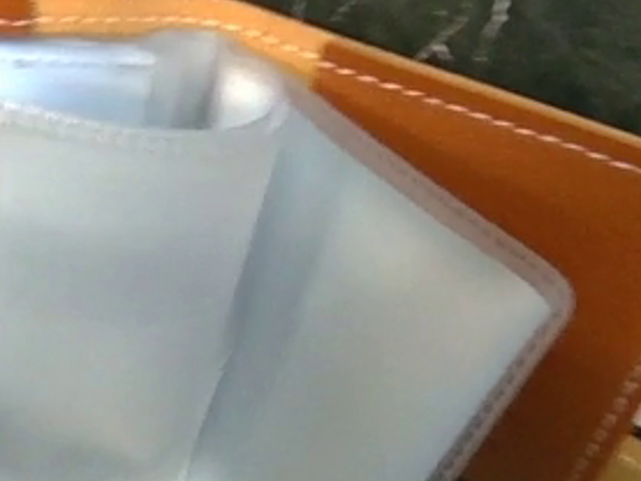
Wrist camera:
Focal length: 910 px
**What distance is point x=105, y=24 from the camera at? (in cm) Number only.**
12.2

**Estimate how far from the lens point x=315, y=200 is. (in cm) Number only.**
11.6

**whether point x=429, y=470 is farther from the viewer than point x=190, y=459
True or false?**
false

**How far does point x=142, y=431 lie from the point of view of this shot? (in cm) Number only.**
13.9

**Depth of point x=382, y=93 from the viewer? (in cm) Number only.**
12.0

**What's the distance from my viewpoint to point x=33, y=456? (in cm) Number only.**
13.8

